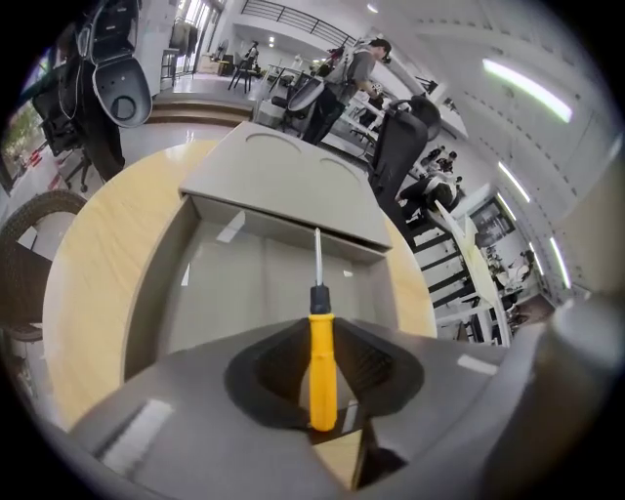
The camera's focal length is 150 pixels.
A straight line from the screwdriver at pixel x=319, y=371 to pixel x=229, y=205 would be 5.9 inches long.
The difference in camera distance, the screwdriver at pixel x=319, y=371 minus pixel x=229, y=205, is -1.0 inches.
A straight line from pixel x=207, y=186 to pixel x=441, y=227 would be 37.6 inches long.
